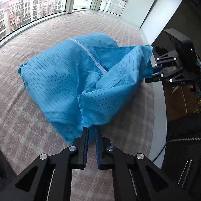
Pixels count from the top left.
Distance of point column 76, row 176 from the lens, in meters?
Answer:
About 0.129m
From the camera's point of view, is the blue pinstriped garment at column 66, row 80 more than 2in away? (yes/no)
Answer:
Yes
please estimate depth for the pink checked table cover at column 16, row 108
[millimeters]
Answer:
About 146mm
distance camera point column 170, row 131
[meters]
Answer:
About 0.229m
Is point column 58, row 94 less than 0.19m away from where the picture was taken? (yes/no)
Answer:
Yes
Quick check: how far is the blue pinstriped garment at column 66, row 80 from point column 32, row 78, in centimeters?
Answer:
About 6.2cm
